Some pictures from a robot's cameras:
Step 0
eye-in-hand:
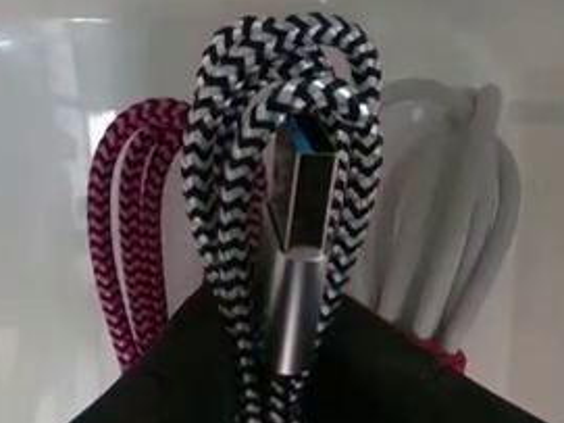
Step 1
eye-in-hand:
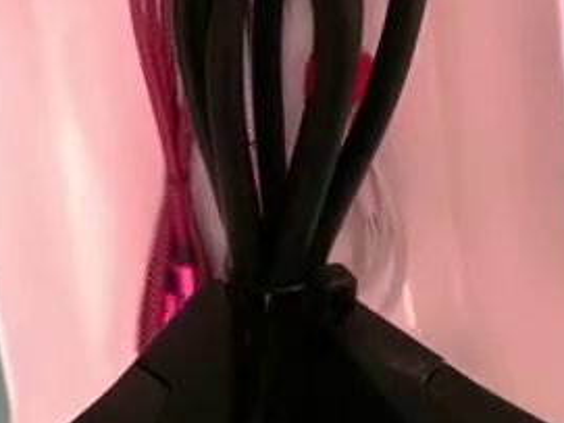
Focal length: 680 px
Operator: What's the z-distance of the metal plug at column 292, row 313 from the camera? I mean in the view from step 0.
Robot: The metal plug at column 292, row 313 sits about 8.1 centimeters away.
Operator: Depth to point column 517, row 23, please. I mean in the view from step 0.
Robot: About 14.1 centimeters from the camera.
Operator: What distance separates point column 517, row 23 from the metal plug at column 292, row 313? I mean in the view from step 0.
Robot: ~9.1 centimeters
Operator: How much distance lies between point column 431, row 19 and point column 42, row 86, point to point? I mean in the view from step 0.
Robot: I get 7.8 centimeters.
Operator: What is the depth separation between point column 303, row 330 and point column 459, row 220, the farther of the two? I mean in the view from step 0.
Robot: 5.2 centimeters farther.
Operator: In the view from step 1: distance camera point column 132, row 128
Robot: Looks like 21.7 centimeters.
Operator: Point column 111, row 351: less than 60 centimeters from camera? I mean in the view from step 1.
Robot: Yes
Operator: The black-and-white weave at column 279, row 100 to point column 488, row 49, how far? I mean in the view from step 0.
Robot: approx 7.9 centimeters
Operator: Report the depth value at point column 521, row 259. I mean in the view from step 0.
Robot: Its depth is about 15.0 centimeters.
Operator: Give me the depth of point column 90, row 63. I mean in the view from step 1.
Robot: About 21.2 centimeters.
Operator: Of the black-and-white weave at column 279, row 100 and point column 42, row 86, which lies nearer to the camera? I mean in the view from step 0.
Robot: The black-and-white weave at column 279, row 100, I think.
